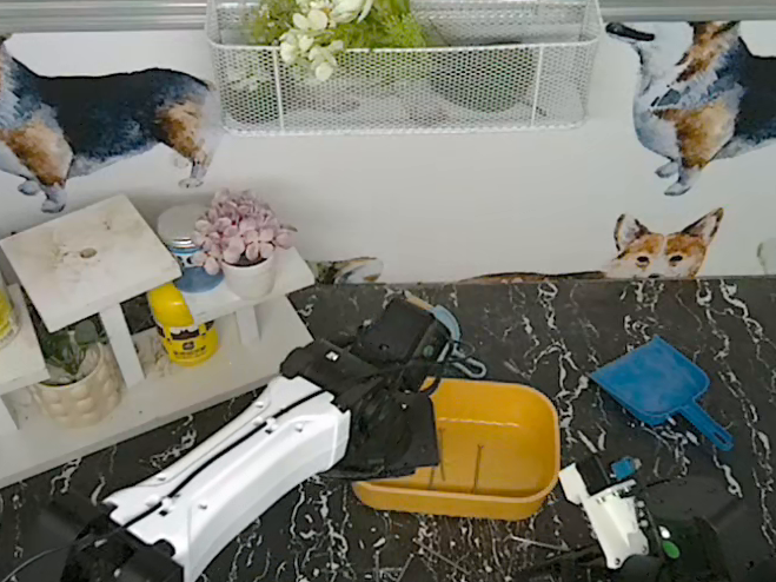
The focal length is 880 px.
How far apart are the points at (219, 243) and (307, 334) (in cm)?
26.1
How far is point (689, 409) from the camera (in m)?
1.083
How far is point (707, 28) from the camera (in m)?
0.997
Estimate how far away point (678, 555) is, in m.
0.633
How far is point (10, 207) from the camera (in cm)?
114.8
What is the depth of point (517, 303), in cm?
123.1
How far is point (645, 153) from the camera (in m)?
1.123
